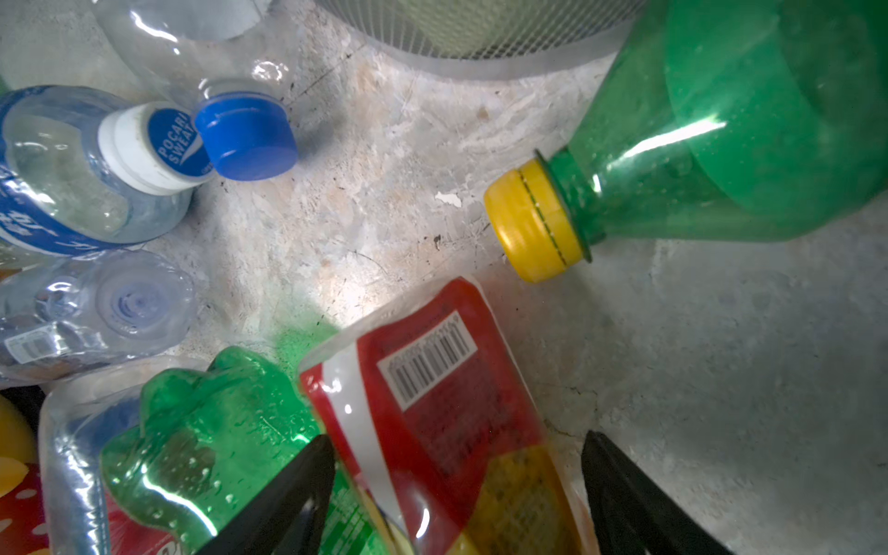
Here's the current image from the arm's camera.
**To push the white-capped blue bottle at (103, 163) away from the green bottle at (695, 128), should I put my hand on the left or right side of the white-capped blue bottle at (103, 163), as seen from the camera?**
right

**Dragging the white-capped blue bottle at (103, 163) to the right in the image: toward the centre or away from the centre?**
toward the centre

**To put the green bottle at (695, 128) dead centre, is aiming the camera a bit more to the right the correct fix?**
yes

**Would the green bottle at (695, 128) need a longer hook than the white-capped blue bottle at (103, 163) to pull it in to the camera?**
no

